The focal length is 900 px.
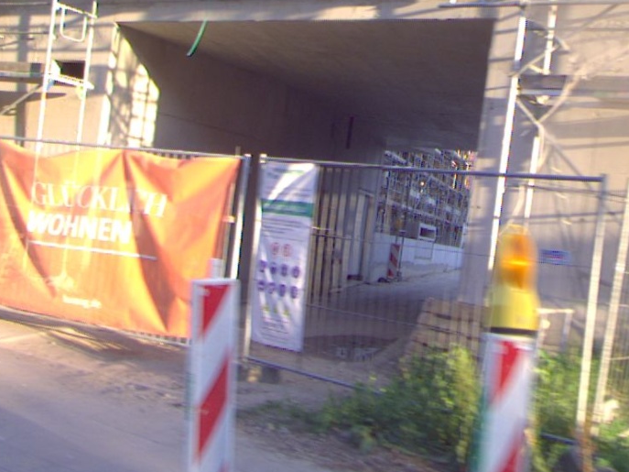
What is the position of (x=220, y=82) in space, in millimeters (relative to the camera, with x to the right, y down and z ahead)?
(-1692, -2695, 16687)

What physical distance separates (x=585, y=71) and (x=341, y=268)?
14183mm

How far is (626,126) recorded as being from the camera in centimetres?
958

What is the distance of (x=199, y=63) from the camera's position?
16.2 m

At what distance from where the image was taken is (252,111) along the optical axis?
17456mm

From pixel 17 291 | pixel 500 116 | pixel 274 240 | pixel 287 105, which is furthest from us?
pixel 287 105

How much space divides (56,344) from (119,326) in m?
0.97

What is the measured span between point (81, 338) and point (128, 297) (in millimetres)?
1421

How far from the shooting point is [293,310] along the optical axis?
26.1 feet

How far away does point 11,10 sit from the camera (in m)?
16.4

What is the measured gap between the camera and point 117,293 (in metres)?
9.05

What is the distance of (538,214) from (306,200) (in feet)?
11.2

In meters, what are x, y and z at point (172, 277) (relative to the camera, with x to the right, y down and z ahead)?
(-1.33, 0.37, 8.67)

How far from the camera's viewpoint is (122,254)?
29.8 ft

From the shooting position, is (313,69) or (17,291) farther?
(313,69)

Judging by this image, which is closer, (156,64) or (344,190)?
(156,64)

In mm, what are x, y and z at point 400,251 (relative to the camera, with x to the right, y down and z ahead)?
(2718, 482, 28320)

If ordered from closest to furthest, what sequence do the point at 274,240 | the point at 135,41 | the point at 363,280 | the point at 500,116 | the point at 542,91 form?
1. the point at 274,240
2. the point at 542,91
3. the point at 500,116
4. the point at 135,41
5. the point at 363,280

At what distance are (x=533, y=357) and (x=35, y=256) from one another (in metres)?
7.41

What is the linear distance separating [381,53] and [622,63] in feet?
16.9

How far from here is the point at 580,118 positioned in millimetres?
9920

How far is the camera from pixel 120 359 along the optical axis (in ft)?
30.3

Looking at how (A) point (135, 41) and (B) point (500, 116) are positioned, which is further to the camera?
(A) point (135, 41)
